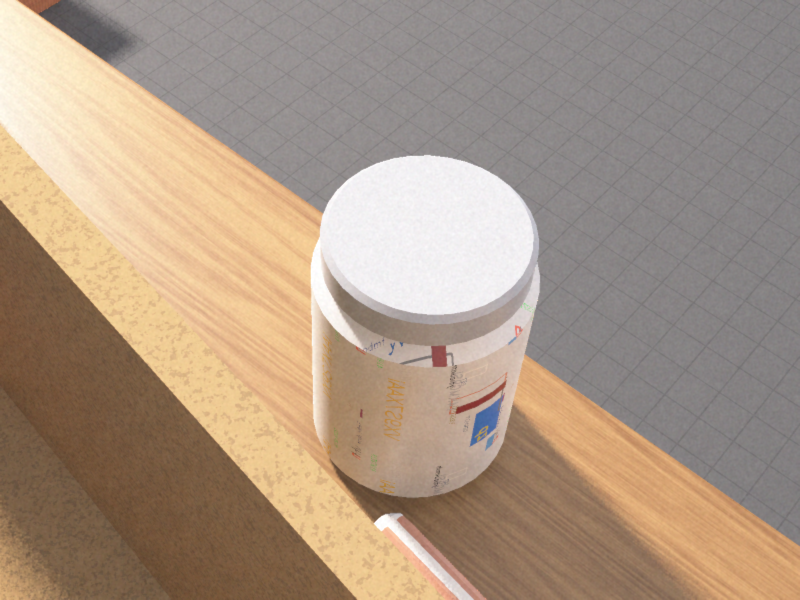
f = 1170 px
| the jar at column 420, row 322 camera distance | 0.336 m |
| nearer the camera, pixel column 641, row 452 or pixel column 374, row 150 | pixel column 641, row 452 |
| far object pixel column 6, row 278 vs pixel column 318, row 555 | pixel column 6, row 278 |
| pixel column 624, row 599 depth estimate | 0.402 m |
